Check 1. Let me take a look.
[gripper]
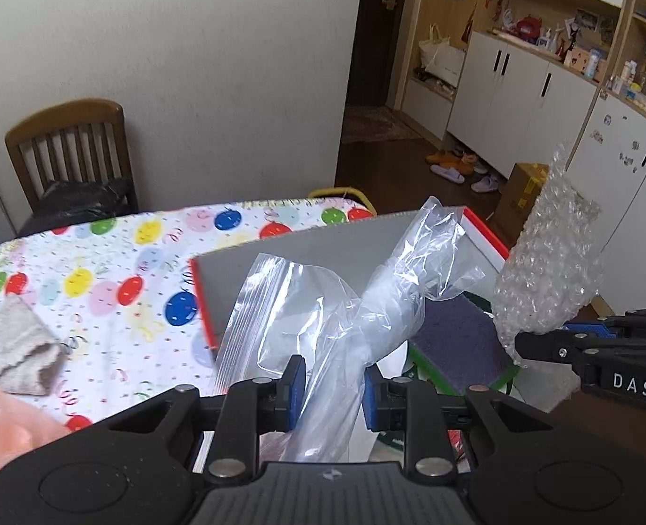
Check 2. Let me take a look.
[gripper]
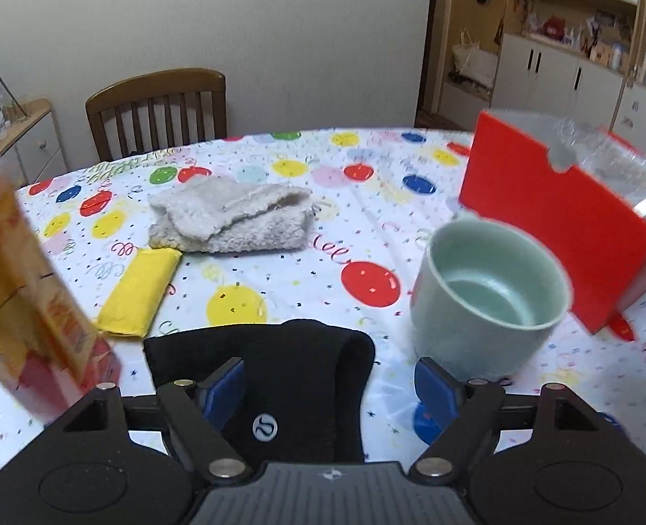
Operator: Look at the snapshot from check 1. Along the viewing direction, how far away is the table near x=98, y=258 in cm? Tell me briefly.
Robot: Roughly 39 centimeters from the viewpoint.
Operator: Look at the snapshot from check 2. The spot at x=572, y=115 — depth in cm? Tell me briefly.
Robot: Close to 158 centimeters.
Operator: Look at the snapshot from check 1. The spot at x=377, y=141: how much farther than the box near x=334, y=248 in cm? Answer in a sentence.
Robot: My estimate is 209 centimeters.
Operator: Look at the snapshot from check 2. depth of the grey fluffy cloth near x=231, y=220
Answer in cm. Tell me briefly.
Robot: Close to 28 centimeters.
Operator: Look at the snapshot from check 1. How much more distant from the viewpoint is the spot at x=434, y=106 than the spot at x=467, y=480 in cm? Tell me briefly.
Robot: Just about 234 centimeters.
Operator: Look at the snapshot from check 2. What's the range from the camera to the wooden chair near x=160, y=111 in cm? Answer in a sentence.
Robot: It's 95 centimeters away.
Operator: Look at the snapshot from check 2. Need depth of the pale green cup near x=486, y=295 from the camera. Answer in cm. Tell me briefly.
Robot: About 22 centimeters.
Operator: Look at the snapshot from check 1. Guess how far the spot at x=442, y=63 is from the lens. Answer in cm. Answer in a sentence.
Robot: I'd say 228 centimeters.
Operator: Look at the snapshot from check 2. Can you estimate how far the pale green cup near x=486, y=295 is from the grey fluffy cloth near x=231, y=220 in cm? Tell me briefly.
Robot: About 20 centimeters apart.
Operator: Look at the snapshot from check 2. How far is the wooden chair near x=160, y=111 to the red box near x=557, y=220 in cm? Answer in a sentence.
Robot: The distance is about 108 centimeters.
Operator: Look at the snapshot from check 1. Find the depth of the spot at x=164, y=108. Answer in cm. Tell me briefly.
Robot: About 94 centimeters.
